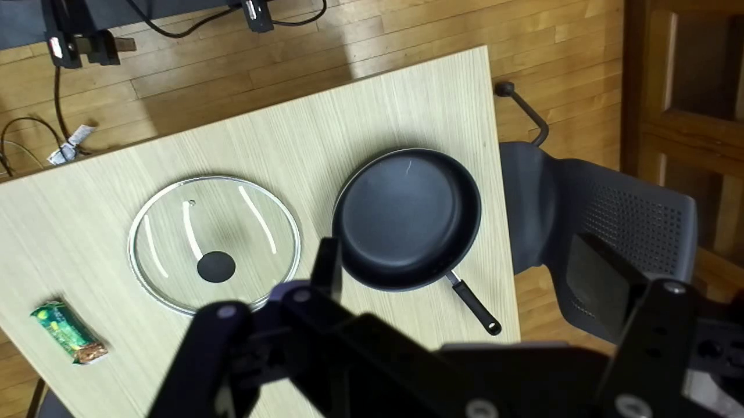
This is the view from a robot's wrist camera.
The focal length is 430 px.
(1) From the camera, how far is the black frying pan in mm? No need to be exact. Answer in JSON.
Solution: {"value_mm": 806}
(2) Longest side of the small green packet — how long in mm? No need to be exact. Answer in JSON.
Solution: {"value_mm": 129}
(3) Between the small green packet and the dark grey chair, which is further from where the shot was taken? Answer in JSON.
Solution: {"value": "dark grey chair"}
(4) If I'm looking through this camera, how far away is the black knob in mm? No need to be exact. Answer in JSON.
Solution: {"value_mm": 675}
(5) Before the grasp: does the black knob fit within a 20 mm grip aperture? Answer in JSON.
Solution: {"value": false}
